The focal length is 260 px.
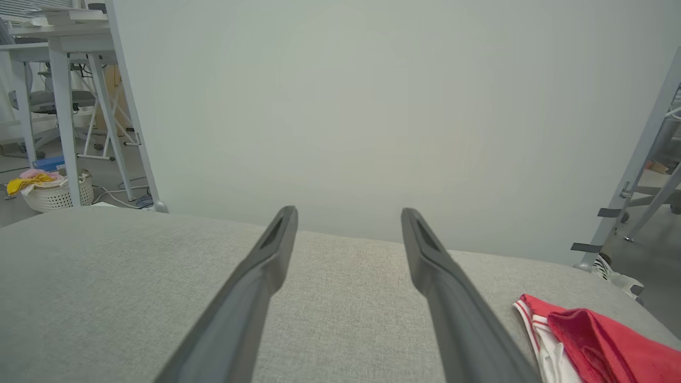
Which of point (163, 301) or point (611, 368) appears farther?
point (163, 301)

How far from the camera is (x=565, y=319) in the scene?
0.244 metres

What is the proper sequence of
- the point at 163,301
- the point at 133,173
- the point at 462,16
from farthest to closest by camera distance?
the point at 133,173, the point at 462,16, the point at 163,301

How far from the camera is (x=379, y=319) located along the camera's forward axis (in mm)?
282

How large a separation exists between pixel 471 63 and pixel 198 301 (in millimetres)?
592

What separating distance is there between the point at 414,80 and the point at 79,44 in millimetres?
1120

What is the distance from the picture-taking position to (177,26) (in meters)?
0.591

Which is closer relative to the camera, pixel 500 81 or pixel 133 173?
pixel 500 81

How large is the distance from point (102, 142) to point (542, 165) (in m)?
3.212

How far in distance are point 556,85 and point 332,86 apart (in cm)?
43.5

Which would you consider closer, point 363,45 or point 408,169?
point 363,45

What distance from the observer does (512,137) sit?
0.528 metres

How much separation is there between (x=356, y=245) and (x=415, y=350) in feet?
0.662

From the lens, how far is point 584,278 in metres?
0.381

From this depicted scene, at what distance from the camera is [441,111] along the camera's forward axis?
1.766 feet

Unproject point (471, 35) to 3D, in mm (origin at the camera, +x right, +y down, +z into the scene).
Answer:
(247, -289, 478)

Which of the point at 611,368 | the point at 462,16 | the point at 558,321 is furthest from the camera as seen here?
the point at 462,16

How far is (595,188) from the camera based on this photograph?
52.8 centimetres

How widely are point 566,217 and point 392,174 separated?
0.395m

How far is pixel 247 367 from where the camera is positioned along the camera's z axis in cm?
6.2

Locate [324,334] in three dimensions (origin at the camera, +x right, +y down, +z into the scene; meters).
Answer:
(-0.015, 0.145, 0.262)

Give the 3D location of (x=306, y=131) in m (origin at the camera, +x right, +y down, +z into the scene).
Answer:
(-0.077, -0.139, 0.618)

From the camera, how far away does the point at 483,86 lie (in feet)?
1.659
